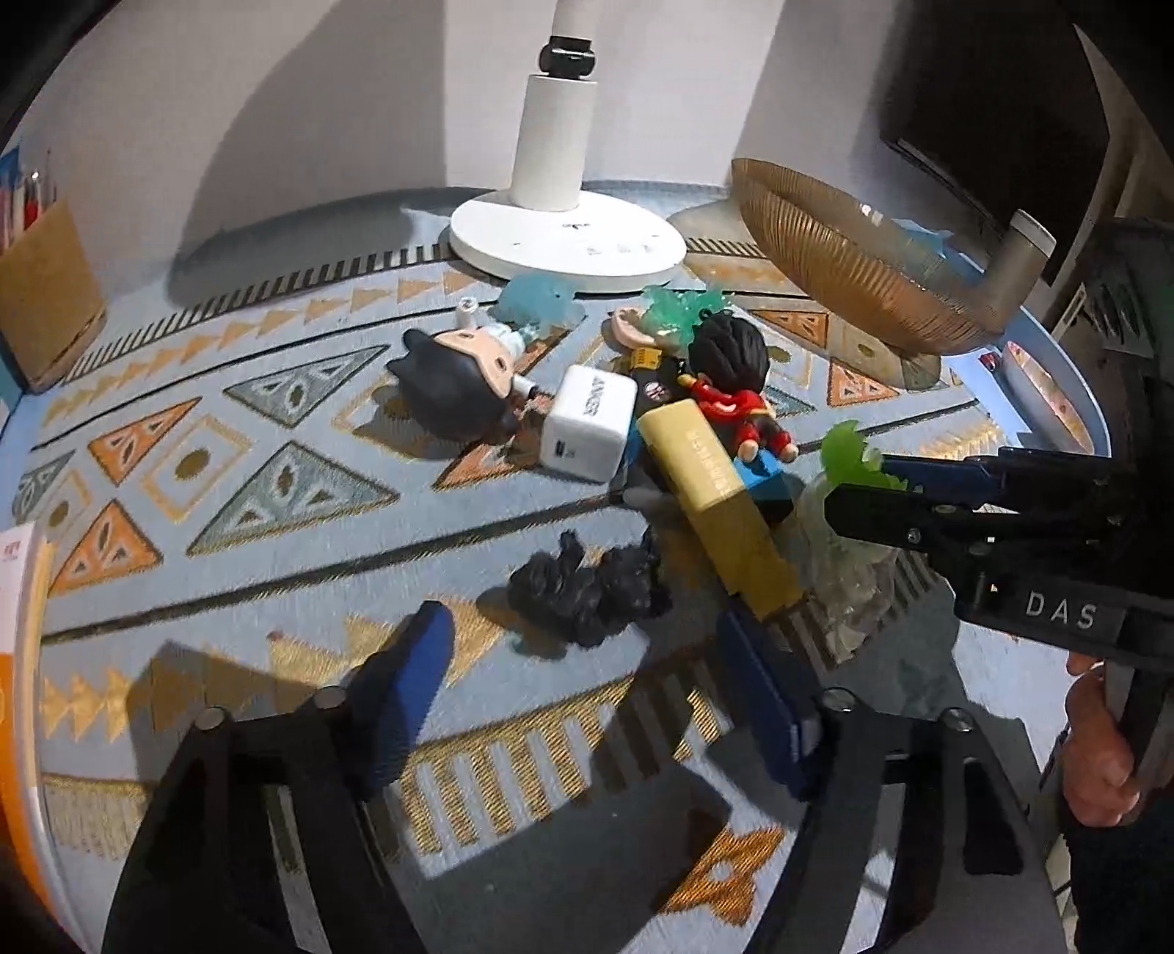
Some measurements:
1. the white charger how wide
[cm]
2.6 cm
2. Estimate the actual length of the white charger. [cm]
3.8 cm
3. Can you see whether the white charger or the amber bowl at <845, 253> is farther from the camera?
The amber bowl
